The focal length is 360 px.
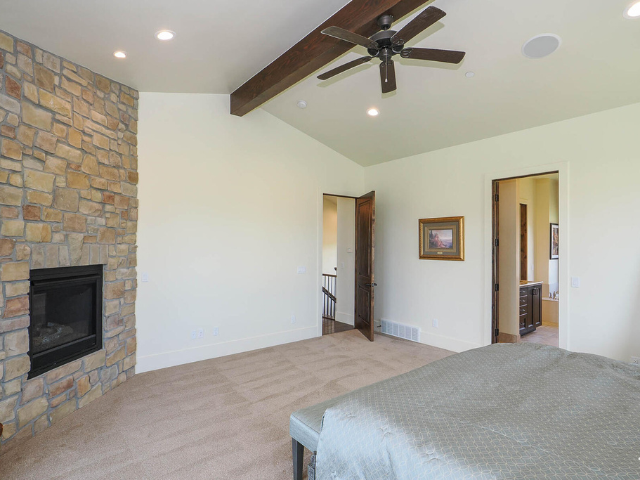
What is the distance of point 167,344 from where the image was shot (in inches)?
166

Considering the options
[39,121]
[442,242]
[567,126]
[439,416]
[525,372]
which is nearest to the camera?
[439,416]

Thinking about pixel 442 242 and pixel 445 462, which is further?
pixel 442 242

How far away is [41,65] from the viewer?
285 cm

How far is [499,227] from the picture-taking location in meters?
5.22

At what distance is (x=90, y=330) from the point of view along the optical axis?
3401mm

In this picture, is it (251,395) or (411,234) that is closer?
(251,395)

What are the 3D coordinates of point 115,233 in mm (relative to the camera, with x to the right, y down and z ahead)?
(-2116, -66, 3661)

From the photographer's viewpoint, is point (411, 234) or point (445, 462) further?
point (411, 234)

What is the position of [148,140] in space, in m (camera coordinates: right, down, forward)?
(-1.98, -1.14, 4.09)

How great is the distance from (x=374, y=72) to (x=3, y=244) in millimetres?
3511

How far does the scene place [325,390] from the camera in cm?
357

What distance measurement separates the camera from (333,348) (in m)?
5.05

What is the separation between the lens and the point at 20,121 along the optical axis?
8.69 feet

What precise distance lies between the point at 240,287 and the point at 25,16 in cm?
339

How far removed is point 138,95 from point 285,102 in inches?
69.2

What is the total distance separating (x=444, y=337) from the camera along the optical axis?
16.8 ft

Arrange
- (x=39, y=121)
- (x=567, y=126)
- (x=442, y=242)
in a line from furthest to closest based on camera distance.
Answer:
(x=442, y=242), (x=567, y=126), (x=39, y=121)

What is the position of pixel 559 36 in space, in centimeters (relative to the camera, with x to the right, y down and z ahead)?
(187, -159, 286)

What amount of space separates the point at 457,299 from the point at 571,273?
4.60 ft

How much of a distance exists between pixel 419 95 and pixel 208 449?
3.92m

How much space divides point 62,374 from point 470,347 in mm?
4518

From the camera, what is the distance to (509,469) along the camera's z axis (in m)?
1.25
